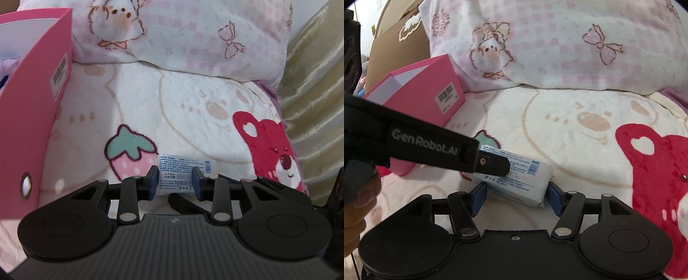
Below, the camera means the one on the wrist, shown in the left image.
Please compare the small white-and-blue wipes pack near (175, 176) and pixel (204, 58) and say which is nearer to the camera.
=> That's the small white-and-blue wipes pack near (175, 176).
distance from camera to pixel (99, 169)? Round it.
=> The depth is 16 centimeters.
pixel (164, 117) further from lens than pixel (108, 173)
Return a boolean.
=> true
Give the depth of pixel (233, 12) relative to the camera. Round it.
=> Roughly 23 centimeters.
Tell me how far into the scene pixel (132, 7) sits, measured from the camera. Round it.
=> Close to 17 centimeters.
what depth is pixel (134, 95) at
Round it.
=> That's 22 centimeters.
